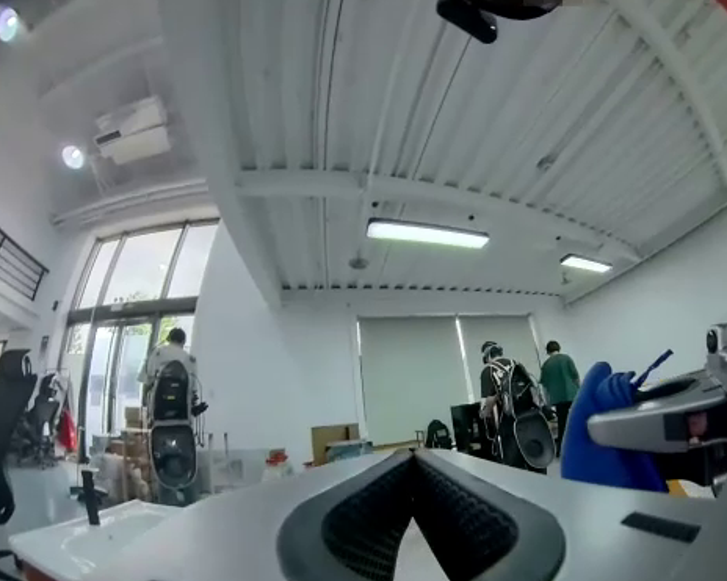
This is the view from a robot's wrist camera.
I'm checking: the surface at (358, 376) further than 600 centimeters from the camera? No.
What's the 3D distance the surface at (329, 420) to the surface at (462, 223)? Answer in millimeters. Approximately 2812 millimeters.
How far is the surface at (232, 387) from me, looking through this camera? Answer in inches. Approximately 109 inches.
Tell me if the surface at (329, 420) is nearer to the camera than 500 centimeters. Yes.
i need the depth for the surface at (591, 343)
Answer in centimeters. Approximately 318 centimeters.
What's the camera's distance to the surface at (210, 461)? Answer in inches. Approximately 67 inches.
